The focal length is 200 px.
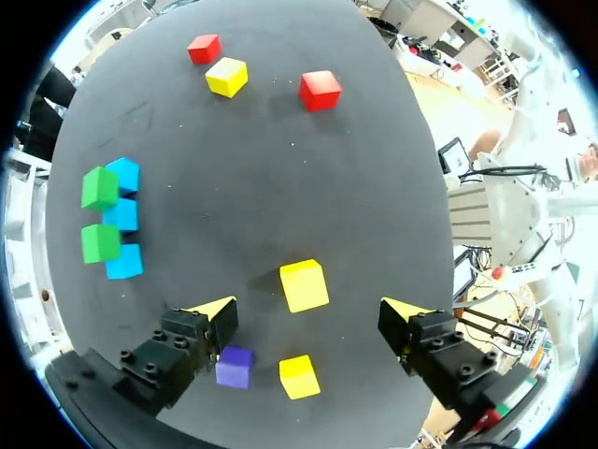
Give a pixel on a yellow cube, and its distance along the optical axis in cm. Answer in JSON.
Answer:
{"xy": [304, 285], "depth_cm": 13.6}

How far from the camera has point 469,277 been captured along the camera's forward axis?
701mm

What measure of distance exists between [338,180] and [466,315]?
1.545 meters

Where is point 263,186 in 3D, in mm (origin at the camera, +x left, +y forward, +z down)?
(38, 165, -36)

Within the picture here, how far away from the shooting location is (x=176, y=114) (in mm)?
152

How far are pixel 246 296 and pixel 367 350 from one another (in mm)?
139

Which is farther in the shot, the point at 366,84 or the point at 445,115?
the point at 445,115

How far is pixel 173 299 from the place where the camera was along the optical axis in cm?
14.8

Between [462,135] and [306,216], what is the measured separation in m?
1.806

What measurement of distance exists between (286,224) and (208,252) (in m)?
0.073

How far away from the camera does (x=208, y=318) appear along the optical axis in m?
0.073

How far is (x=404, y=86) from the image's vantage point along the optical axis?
0.642 feet

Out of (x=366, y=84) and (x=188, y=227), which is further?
(x=366, y=84)

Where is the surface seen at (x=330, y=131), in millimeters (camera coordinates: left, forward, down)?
(-22, 176, -95)

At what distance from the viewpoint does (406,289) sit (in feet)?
0.603

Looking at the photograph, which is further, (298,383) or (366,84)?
(366,84)

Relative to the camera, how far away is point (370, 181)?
18.0 cm

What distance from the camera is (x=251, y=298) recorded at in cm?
16.0
